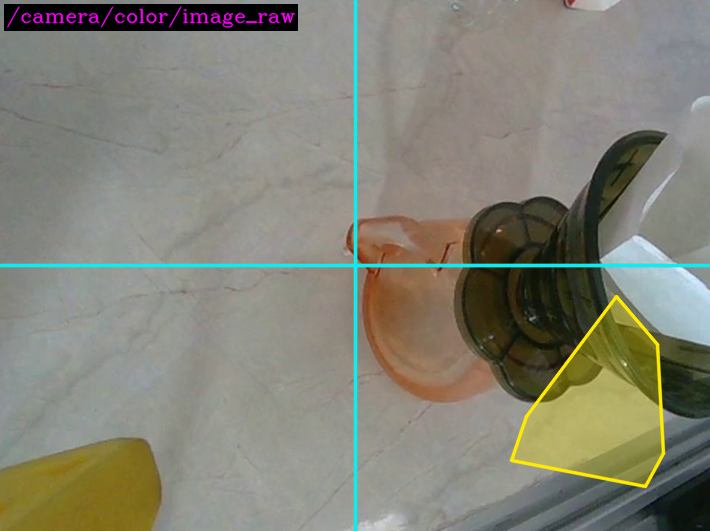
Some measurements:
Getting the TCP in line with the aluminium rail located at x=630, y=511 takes 14.2 cm to the right and 27.3 cm down.
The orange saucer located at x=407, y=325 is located 21.8 cm from the end effector's fingertips.
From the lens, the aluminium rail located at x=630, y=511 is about 40.5 cm away.
